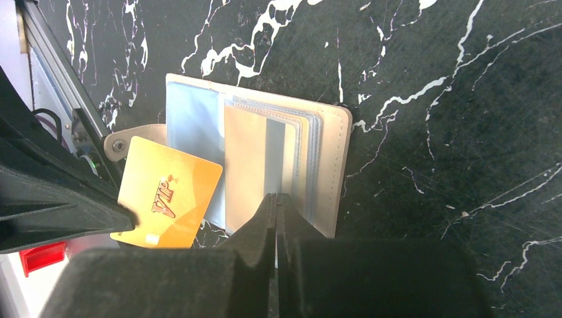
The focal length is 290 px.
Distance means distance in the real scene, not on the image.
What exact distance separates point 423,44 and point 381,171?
5.3cm

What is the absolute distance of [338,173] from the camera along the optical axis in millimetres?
134

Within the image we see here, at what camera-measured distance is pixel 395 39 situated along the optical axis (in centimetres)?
11.0

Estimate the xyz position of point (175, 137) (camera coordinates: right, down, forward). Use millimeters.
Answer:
(-81, -19, 219)

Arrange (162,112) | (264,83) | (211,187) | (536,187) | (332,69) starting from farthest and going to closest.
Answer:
1. (162,112)
2. (211,187)
3. (264,83)
4. (332,69)
5. (536,187)

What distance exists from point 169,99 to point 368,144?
155 millimetres

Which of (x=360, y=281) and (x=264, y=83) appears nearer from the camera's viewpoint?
(x=360, y=281)

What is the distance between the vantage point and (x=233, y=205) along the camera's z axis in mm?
189

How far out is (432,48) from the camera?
103mm

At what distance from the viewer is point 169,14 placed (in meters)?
0.20

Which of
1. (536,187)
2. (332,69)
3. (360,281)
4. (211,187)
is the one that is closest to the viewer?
(360,281)

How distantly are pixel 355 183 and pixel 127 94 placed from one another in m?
0.24

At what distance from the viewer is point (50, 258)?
0.71 meters

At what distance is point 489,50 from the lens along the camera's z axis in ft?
0.30

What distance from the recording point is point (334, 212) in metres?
0.14

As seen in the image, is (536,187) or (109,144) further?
(109,144)

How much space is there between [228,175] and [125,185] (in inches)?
2.51

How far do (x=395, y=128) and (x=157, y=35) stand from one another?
7.59 inches

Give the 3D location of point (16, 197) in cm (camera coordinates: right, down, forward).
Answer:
(-15.3, 2.1, 16.5)

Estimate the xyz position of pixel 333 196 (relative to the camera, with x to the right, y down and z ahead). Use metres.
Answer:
(0.025, 0.017, 0.139)

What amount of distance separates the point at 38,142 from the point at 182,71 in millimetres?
98

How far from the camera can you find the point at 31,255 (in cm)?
64.4

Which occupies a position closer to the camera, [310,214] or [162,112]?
[310,214]
